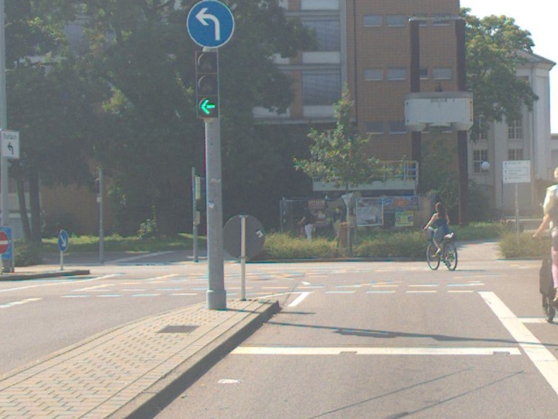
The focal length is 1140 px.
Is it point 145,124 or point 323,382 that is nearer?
point 323,382

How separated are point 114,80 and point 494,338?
42.6m

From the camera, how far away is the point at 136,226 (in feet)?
214

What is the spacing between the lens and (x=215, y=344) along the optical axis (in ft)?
36.9

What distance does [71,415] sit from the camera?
7728mm

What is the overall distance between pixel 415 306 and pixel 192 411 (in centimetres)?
836

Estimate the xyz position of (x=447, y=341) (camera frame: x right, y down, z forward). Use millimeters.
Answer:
(1802, 1360, 12183)

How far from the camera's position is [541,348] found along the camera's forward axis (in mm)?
11393

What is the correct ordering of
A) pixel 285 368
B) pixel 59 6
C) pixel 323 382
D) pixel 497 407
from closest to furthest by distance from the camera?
pixel 497 407
pixel 323 382
pixel 285 368
pixel 59 6

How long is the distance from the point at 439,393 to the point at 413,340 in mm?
3338

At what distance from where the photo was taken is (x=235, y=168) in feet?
179

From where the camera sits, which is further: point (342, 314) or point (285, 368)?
point (342, 314)

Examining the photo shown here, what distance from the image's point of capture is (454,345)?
11733 mm

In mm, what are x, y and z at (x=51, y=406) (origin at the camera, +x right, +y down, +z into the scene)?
(-1516, 1265, 7992)

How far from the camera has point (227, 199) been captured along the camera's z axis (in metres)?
63.3

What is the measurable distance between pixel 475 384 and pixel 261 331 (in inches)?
175

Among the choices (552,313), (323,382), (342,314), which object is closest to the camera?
(323,382)

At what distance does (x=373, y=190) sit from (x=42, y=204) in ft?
80.6

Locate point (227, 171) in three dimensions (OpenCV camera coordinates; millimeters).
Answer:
(-2343, -1685, 54358)

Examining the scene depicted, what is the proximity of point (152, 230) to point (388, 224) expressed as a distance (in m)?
13.1

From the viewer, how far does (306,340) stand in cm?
1235

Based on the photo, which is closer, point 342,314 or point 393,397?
point 393,397

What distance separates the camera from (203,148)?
2126 inches
